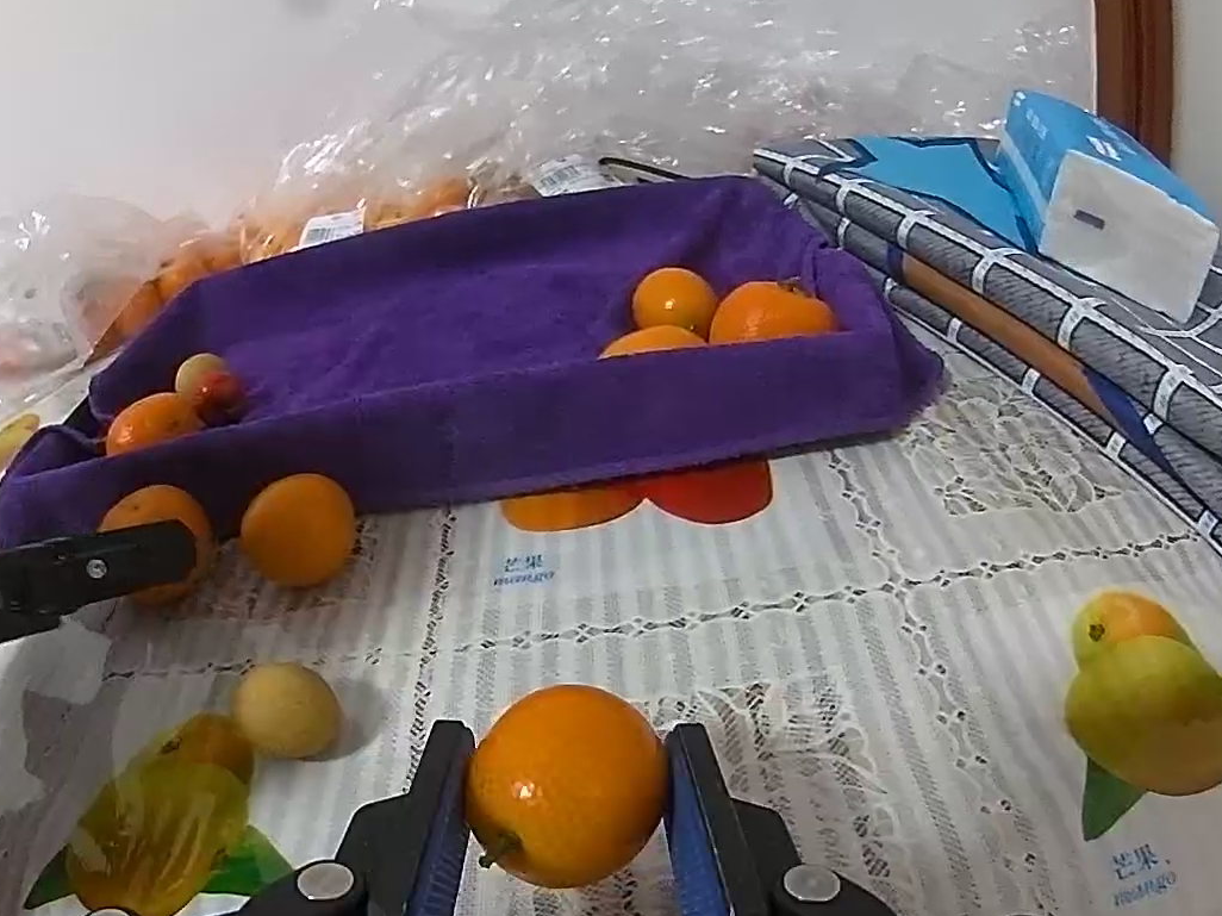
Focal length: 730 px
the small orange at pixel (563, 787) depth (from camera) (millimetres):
100
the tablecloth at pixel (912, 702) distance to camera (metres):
0.15
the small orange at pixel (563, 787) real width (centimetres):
3
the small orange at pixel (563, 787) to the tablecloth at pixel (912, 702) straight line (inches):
4
